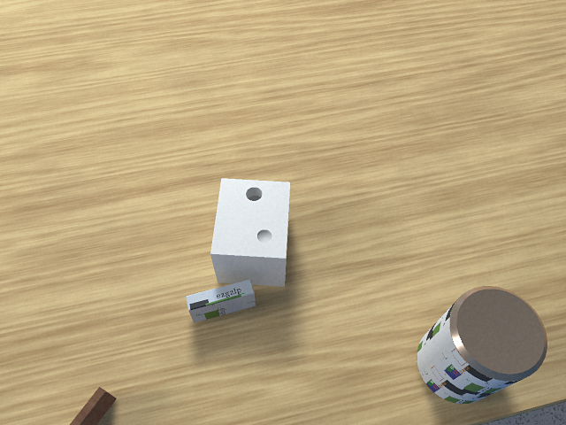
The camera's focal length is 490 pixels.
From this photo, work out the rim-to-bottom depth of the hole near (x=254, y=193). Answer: 1.6 cm
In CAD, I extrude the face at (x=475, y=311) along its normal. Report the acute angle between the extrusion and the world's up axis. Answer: 0°
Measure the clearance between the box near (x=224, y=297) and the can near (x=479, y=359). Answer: 16.2 cm
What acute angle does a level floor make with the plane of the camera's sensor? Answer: 30°
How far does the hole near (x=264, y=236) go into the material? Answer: 0.4 cm
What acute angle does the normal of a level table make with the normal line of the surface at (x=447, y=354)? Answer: 90°
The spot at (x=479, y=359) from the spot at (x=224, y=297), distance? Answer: 22.4 cm
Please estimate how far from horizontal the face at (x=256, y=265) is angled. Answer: 90°
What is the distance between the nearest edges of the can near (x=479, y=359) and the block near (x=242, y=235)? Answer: 14.2 cm
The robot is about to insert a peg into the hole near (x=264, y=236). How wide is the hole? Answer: 1.4 cm
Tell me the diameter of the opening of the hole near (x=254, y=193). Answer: 1.6 cm
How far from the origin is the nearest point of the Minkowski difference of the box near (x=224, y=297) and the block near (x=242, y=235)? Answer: 0.9 cm
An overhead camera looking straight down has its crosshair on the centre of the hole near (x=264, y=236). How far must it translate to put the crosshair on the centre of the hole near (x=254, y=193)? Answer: 4.8 cm
